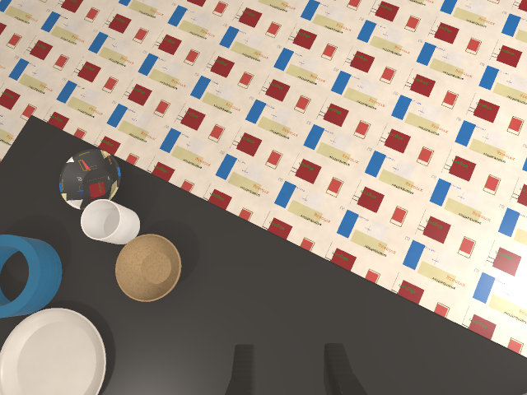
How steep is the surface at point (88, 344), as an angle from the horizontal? 1°
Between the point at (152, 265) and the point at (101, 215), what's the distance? 4 inches
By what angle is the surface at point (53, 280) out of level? 90°
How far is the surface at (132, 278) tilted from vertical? 43°
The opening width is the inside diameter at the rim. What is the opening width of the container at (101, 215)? 2 inches
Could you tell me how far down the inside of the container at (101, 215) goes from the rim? 2 inches
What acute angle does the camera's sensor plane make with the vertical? 77°
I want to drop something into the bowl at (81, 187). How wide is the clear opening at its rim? 3 inches
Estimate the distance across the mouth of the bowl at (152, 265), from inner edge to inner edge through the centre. 3 inches
